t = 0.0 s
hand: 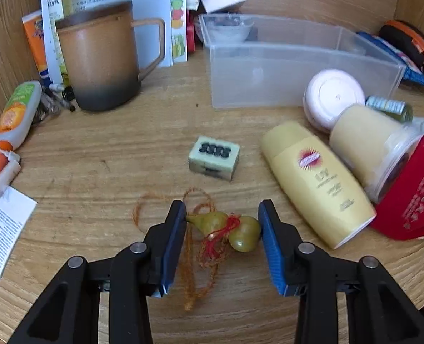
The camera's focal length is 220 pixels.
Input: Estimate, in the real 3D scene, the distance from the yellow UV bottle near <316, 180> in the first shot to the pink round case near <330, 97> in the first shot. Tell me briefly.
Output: Looks like 9.3 cm.
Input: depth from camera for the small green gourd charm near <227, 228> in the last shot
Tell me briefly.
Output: About 10.4 cm from the camera.
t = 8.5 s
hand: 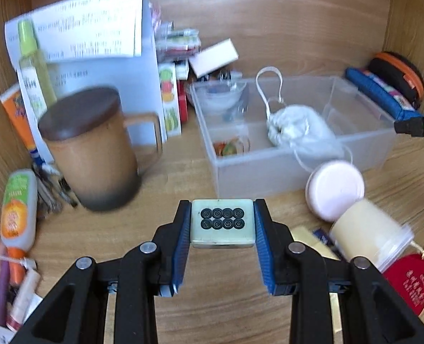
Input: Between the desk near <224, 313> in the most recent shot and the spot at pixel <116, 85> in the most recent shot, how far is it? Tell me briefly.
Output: 27.9 cm or so.
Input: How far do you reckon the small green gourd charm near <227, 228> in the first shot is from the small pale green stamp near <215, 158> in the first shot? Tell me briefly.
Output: The distance is about 6.5 cm.
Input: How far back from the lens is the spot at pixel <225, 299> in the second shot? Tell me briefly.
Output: Looks like 16.6 cm.
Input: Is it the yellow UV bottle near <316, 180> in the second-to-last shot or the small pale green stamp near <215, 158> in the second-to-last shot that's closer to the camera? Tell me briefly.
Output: Going with the yellow UV bottle.
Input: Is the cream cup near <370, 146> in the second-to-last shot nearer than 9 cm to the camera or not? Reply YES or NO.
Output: NO
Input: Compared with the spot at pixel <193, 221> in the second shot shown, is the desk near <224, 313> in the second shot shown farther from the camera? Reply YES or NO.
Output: YES
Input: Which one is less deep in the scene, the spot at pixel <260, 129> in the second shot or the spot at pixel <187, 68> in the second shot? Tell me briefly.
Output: The nearer one is the spot at pixel <187, 68> in the second shot.
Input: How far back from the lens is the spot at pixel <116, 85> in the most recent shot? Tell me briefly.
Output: It's 24.8 cm away.
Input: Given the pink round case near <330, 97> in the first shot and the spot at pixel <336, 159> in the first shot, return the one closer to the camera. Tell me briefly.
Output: The spot at pixel <336, 159> in the first shot is closest.
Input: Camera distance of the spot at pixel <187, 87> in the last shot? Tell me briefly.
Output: That's 32.0 cm.
